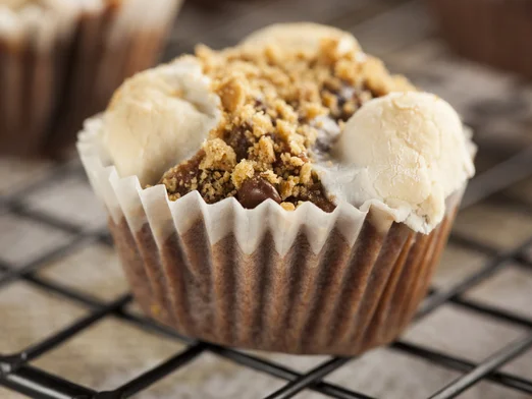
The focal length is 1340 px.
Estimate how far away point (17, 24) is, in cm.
29.7
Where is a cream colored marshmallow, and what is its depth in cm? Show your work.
Pixel: (401, 159)
Edges: (321, 179), (468, 140)
Span in the image = sqrt((468 - 321)**2 + (179 - 140)**2) = 152 px
Real span ~ 2.6 cm
Depth = focal length * real span / span in the image = 1340 * 2.6 / 152 = 22.9 cm
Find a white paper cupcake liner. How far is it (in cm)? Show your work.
Pixel: (267, 265)
Edges: (111, 231), (420, 298)
Span in the image = sqrt((420 - 111)**2 + (298 - 231)**2) = 316 px
Real span ~ 5.6 cm
Depth = focal length * real span / span in the image = 1340 * 5.6 / 316 = 23.7 cm
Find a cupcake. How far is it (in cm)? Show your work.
Pixel: (279, 191)
Edges: (87, 170), (454, 210)
Span in the image = sqrt((454 - 87)**2 + (210 - 170)**2) = 369 px
Real span ~ 6.5 cm
Depth = focal length * real span / span in the image = 1340 * 6.5 / 369 = 23.6 cm
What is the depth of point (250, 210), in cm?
22.3
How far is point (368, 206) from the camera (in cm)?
22.5
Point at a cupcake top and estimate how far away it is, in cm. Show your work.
Pixel: (290, 127)
Edges: (107, 109), (471, 149)
Span in the image = sqrt((471 - 107)**2 + (149 - 109)**2) = 366 px
Real span ~ 6.4 cm
Depth = focal length * real span / span in the image = 1340 * 6.4 / 366 = 23.4 cm
